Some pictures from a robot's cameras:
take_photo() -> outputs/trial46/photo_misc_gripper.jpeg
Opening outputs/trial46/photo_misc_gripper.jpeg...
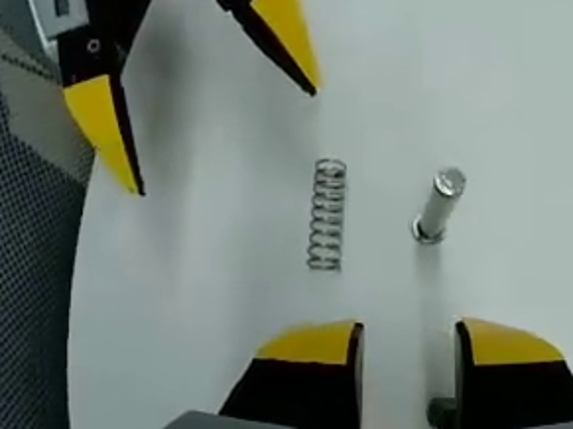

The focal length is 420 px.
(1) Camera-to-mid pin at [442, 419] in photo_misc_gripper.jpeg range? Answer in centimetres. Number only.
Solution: 15.5
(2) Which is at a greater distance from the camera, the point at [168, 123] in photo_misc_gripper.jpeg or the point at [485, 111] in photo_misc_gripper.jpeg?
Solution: point at [168, 123] in photo_misc_gripper.jpeg
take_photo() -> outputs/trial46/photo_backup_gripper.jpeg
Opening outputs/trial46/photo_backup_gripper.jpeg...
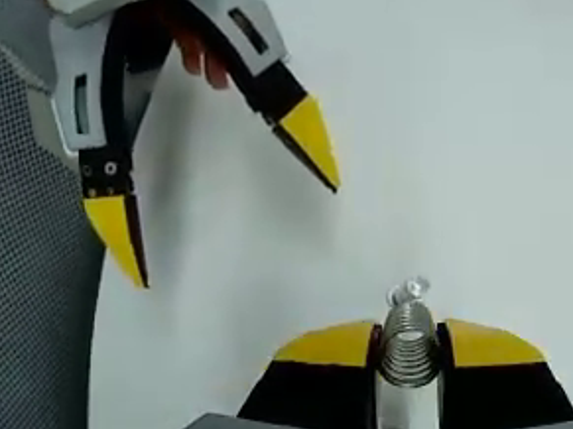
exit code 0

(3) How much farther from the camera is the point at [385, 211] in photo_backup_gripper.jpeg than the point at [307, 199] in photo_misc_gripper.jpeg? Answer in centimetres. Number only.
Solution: 4.6
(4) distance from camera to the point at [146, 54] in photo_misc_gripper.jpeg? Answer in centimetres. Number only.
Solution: 27.0
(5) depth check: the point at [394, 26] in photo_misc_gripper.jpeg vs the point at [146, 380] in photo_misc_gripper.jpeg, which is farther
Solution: point at [394, 26] in photo_misc_gripper.jpeg
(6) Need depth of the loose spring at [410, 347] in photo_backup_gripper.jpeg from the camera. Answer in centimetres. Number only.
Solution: 10.9
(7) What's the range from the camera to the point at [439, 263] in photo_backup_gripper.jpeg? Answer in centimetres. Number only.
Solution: 24.1
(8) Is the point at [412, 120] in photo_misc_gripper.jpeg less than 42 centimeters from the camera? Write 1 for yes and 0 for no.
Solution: 1
